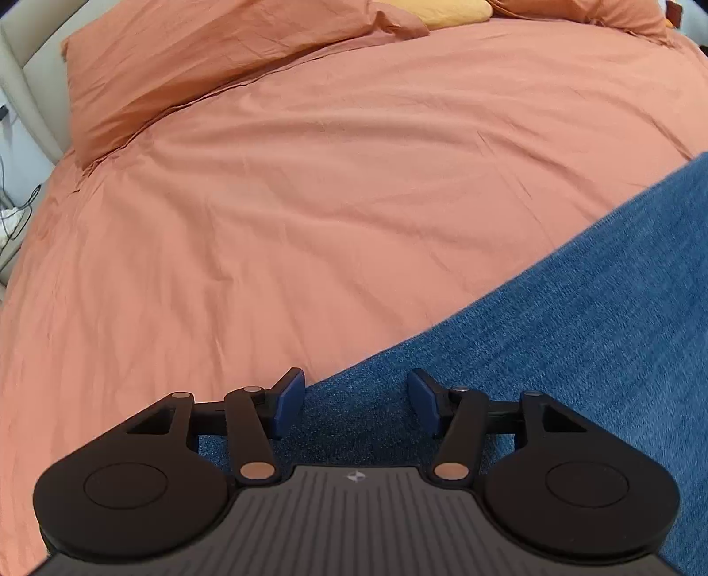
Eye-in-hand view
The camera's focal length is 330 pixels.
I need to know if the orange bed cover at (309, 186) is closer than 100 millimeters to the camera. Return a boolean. false
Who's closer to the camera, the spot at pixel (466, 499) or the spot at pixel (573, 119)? spot at pixel (466, 499)
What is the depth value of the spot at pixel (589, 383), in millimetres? 128
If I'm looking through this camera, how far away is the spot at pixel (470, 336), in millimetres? 155
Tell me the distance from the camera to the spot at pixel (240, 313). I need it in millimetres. 197
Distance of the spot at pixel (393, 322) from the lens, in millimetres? 171
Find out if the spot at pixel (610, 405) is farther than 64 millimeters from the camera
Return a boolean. true
